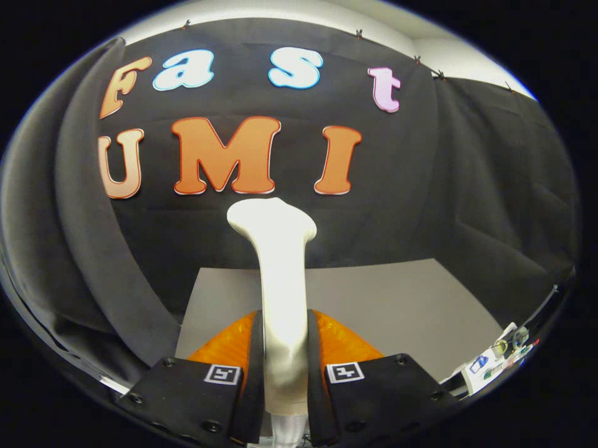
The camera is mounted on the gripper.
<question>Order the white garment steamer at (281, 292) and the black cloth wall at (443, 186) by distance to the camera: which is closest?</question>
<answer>white garment steamer</answer>
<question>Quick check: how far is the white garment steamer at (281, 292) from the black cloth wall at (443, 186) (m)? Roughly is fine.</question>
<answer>1.15</answer>
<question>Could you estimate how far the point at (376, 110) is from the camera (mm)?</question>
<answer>701</answer>
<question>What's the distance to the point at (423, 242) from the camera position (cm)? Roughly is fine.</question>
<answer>105</answer>
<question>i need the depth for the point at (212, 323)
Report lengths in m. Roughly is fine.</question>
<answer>0.23</answer>
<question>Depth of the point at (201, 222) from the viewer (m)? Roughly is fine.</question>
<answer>0.73</answer>
